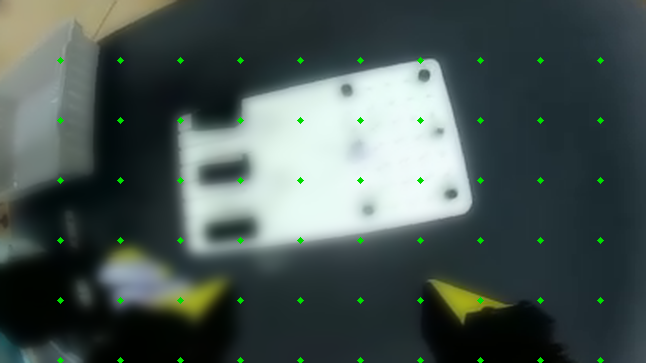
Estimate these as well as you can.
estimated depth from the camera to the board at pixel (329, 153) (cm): 32.8
